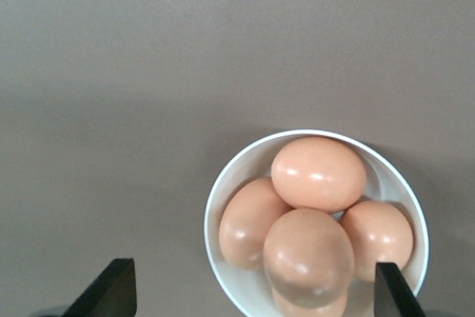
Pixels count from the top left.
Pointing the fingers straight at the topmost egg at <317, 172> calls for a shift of twenty-seven millimetres to the right and thirty millimetres up.
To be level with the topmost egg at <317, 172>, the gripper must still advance forty-three millimetres.
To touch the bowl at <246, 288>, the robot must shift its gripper eleven millimetres to the left, forty-three millimetres down and sixty-four millimetres forward.
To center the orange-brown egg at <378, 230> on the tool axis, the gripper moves fifty-seven millimetres to the right and one millimetre up.
